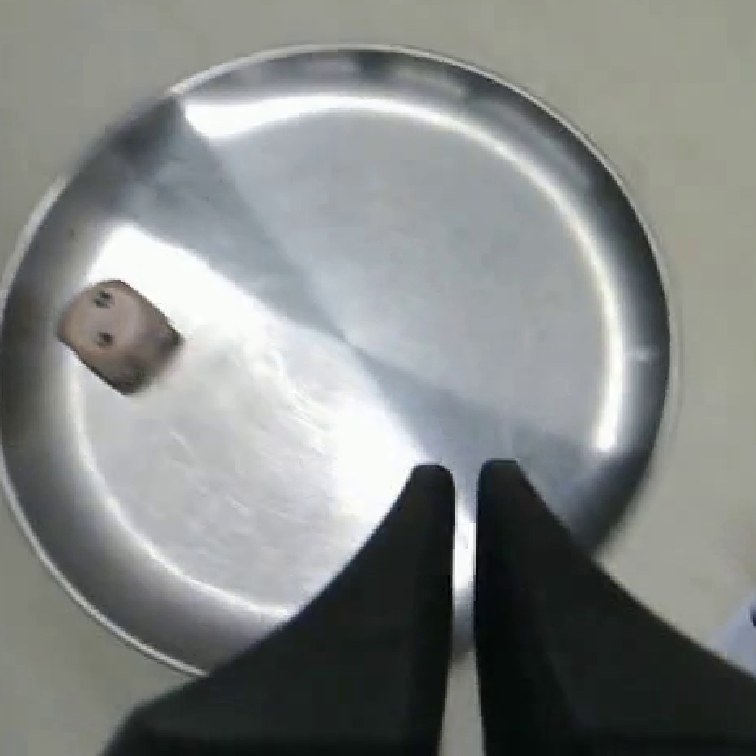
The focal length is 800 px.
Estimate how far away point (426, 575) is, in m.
0.08
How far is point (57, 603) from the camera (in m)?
0.29
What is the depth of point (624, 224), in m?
0.34
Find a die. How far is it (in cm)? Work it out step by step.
Position in the image: (118, 334)
Edges: (79, 294), (159, 374)
Size in the image = √((159 − 79)² + (374 − 294)²) = 113 px
True size ≈ 4.2 cm
Depth = focal length × true size / size in the image = 800 × 4.2 / 113 = 29.7 cm
